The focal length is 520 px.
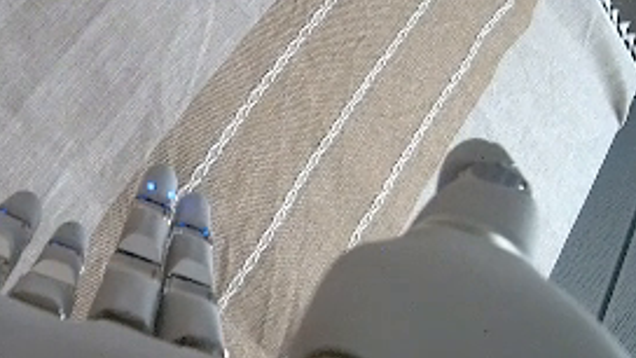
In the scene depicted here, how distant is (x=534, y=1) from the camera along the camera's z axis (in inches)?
39.50

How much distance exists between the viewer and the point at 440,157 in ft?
2.679

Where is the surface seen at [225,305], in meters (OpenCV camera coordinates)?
(-0.106, 0.131, 0.570)

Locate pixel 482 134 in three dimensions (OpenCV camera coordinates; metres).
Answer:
(0.236, -0.061, 0.879)

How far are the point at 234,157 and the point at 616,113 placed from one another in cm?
81.7

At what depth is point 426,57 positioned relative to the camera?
824 millimetres

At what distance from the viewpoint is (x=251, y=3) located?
64.1 cm

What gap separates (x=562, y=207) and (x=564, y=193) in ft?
0.078

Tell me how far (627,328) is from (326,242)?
1.286 meters

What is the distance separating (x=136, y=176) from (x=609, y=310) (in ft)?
5.135

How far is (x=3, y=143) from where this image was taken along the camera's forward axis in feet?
1.450

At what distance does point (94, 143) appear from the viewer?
0.499 meters

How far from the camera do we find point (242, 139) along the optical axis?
0.606 metres

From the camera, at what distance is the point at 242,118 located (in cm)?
61.0

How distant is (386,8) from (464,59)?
159mm

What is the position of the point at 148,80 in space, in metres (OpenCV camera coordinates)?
(-0.186, -0.099, 0.541)

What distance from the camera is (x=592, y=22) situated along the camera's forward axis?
43.87 inches
